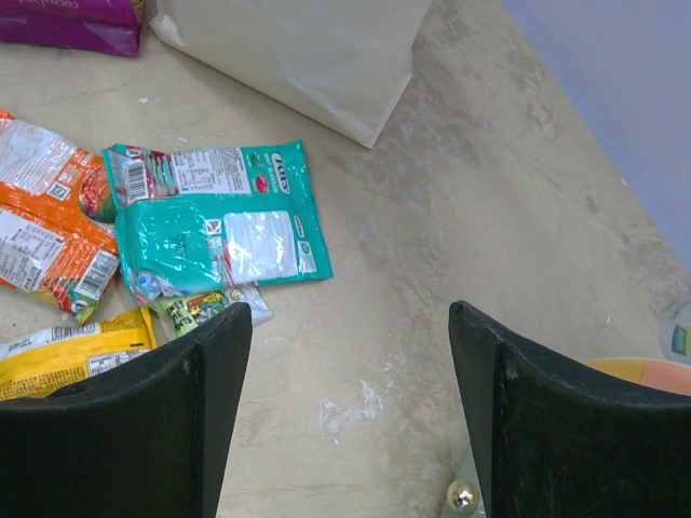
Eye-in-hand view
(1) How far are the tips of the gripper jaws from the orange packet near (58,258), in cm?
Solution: 27.2
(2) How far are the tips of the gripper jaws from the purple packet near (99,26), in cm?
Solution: 40.3
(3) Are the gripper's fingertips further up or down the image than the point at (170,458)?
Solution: up
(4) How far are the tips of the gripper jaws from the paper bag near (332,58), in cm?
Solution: 27.7
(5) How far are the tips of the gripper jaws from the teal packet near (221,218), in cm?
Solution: 23.3
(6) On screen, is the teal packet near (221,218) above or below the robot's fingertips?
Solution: above
